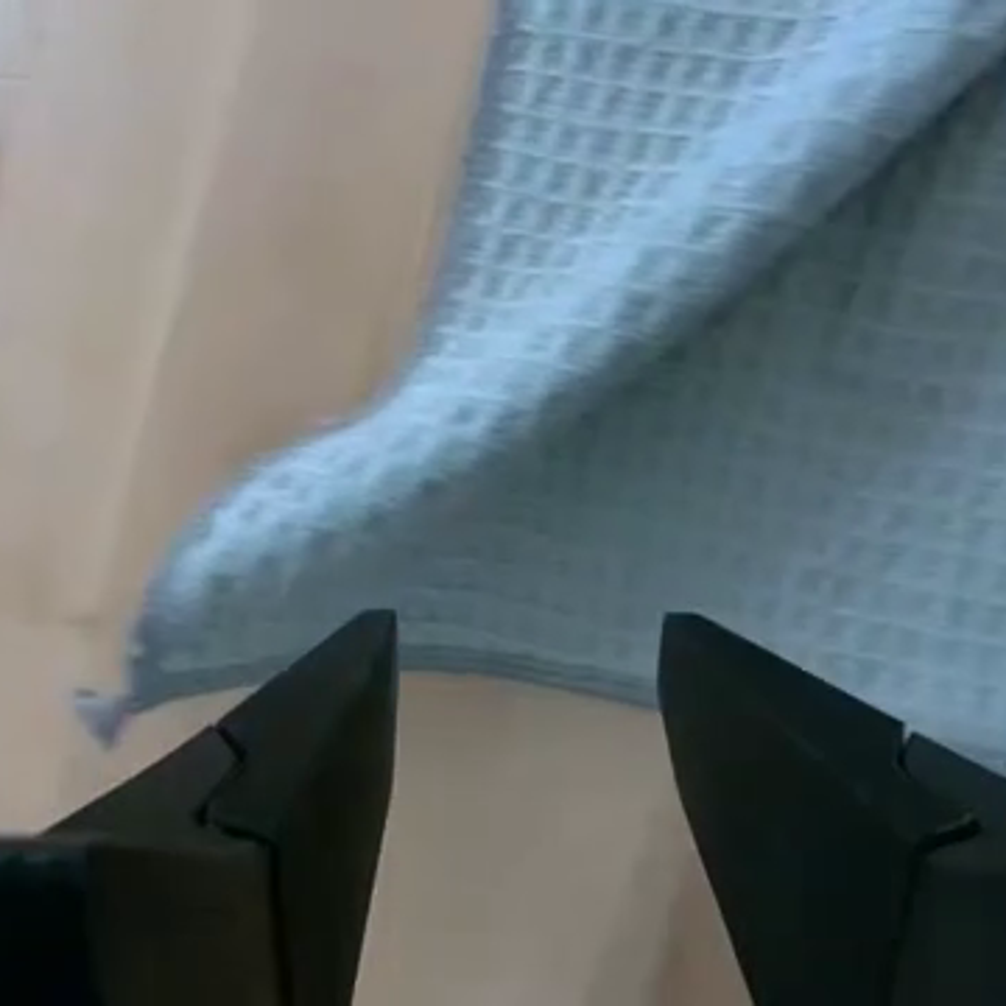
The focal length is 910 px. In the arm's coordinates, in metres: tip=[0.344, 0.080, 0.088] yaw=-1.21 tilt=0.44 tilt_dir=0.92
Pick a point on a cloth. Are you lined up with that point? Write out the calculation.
Cloth: at (870, 381)
Spot straight below the gripper: (595, 611)
Gap right in the picture ≈ 0.053 m
Gap up in the picture ≈ 0.045 m
Picture right, in the arm's axes = (cos(yaw), sin(yaw)) = (cos(-1.21), sin(-1.21)) = (0.353, -0.936)
Picture up, in the arm's axes = (-sin(yaw), cos(yaw)) = (0.936, 0.353)
Move = gap right * picture right + gap up * picture up = 0.053 * (0.353, -0.936) + 0.045 * (0.936, 0.353) = (0.061, -0.034) m
Target = tip + move = (0.344, 0.080) + (0.061, -0.034) = (0.405, 0.046) m
Length of the move = sqrt(0.061^2 + (-0.034)^2) = 0.070 m
Lined up (within 0.02 m)? 0.070 >= 0.02, so no
